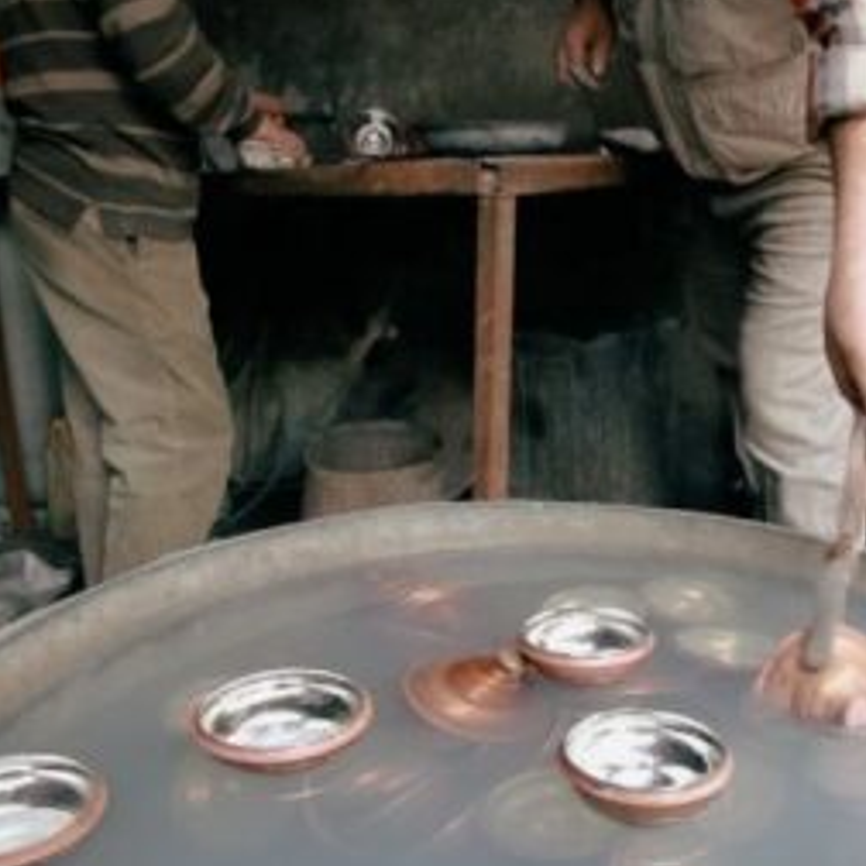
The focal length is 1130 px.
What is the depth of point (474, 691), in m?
1.31
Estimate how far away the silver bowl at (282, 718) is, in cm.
129.0
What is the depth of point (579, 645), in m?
1.42
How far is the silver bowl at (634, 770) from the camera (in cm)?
115.4
